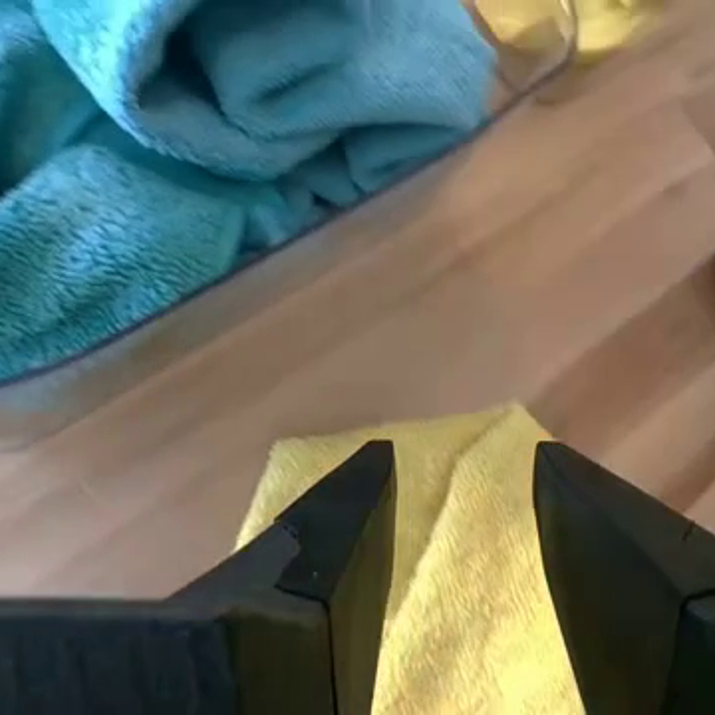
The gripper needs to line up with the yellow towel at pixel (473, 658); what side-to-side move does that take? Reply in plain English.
My estimate is 1.1 cm right.
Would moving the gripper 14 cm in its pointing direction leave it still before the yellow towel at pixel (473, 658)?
No
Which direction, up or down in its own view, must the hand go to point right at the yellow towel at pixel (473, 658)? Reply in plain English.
Shift down, then it points at the yellow towel at pixel (473, 658).
